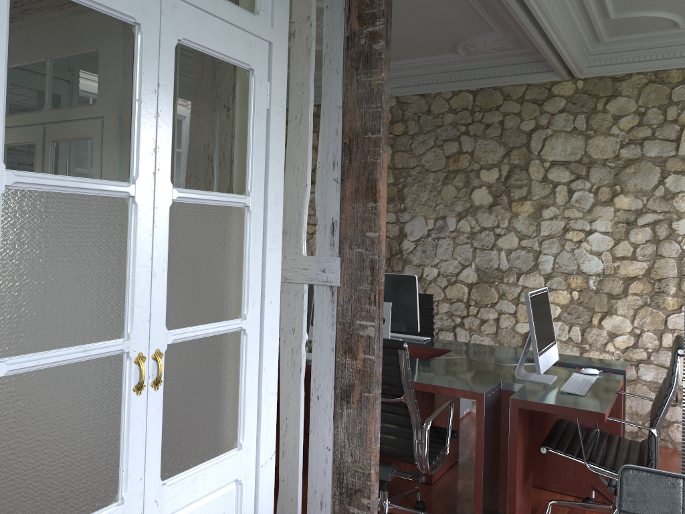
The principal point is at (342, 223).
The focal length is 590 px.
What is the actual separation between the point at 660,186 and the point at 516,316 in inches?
58.5

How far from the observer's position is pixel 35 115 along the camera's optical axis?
4.62ft

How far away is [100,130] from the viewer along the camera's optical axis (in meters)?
1.56

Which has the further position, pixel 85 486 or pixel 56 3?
pixel 85 486

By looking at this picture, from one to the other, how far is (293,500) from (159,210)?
1.49 metres

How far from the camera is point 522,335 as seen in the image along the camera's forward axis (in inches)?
192

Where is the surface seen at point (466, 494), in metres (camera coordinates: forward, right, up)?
(3.44, 0.72, -1.57)

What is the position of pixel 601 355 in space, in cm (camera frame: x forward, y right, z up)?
(456, 200, -101)

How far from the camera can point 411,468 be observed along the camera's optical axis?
143 inches

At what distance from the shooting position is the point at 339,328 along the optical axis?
242 cm

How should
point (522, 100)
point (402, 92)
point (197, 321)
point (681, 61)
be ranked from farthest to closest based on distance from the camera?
point (402, 92)
point (522, 100)
point (681, 61)
point (197, 321)

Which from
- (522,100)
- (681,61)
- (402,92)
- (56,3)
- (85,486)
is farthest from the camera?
(402,92)

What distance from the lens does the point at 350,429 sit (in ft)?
7.81

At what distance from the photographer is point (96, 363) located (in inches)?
61.7

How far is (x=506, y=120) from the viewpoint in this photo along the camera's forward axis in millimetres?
4986

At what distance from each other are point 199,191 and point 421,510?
6.51 ft

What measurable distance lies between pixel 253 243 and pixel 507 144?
11.2 feet

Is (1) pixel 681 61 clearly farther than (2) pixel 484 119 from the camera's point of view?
No

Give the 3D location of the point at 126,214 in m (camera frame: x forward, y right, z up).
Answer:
(1.64, -0.60, 0.03)

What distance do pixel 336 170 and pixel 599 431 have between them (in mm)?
2120

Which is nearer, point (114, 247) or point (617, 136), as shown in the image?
point (114, 247)

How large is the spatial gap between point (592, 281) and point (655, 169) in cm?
96

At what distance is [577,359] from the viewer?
12.4ft
